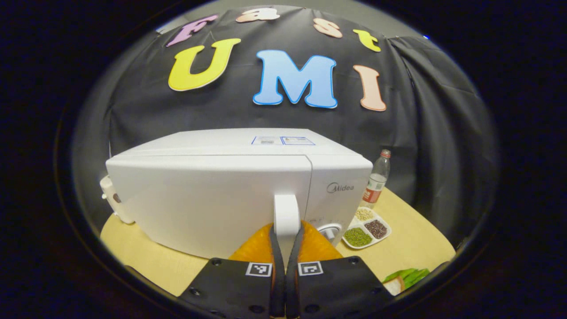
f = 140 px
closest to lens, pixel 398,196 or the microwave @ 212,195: the microwave @ 212,195
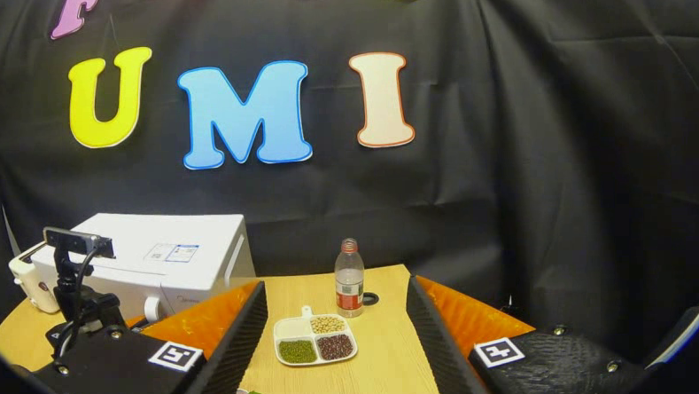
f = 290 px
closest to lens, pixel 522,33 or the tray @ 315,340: the tray @ 315,340
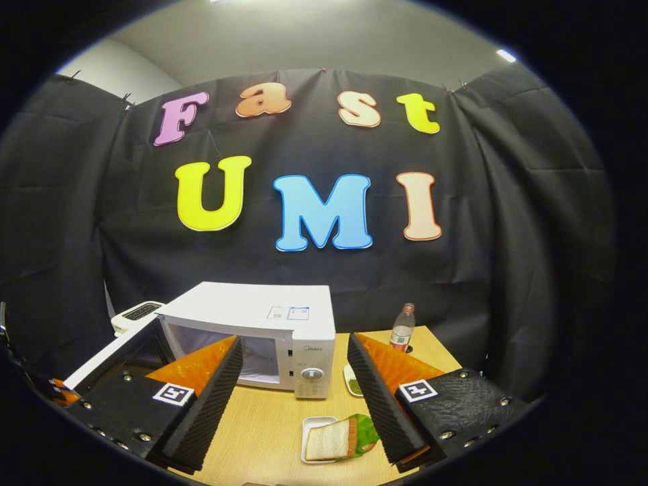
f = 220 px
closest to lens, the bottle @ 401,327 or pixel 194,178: the bottle @ 401,327
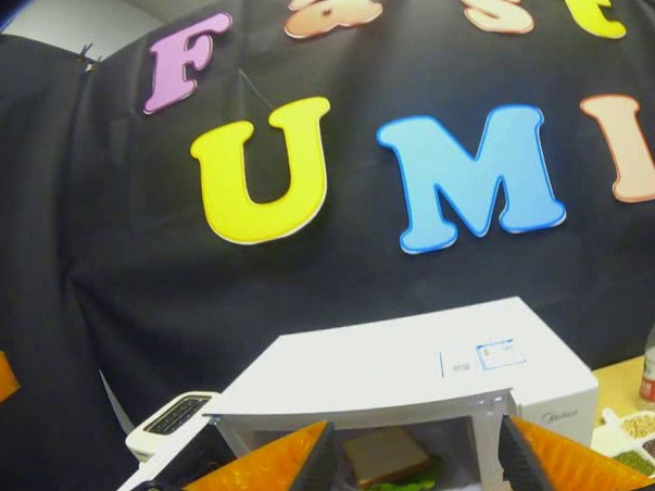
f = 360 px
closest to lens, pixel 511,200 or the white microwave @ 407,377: the white microwave @ 407,377
